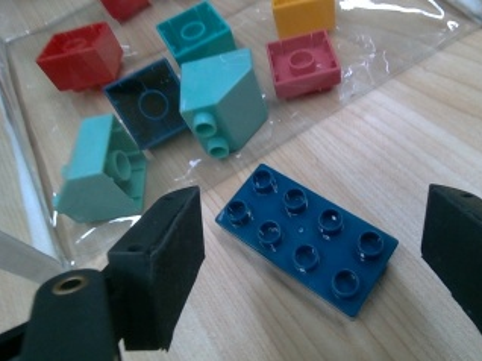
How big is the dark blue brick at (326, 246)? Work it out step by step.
Physical size ≈ 6.2 cm
Opposite edges: (239, 189), (377, 280)
Size in pixels = √((377 - 239)² + (280 - 189)²) = 165 px
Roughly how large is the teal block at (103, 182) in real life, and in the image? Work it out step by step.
Physical size ≈ 4.1 cm
Opposite edges: (93, 220), (120, 127)
Size in pixels = √((120 - 93)² + (220 - 127)²) = 97 px
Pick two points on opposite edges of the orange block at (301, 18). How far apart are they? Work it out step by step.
Physical size ≈ 3.0 cm
Opposite edges: (275, 18), (334, 18)
Size in pixels = 334 - 275 = 59 px
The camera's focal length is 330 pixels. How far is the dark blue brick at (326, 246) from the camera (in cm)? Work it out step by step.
Distance = focal length · physical size / size in pixels = 330 · 6.2 / 165 = 12.4 cm
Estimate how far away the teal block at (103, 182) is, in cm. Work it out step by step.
Distance = focal length · physical size / size in pixels = 330 · 4.1 / 97 = 13.9 cm
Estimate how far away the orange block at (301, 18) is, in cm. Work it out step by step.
Distance = focal length · physical size / size in pixels = 330 · 3.0 / 59 = 16.8 cm
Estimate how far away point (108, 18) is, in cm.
22.7
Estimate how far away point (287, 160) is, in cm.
15.0
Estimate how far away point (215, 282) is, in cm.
12.8
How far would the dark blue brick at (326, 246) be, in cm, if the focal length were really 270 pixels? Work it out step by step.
Distance = focal length · physical size / size in pixels = 270 · 6.2 / 165 = 10.1 cm
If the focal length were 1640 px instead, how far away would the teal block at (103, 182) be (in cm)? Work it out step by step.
Distance = focal length · physical size / size in pixels = 1640 · 4.1 / 97 = 69.3 cm
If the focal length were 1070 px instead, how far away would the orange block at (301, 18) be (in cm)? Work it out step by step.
Distance = focal length · physical size / size in pixels = 1070 · 3.0 / 59 = 54.4 cm
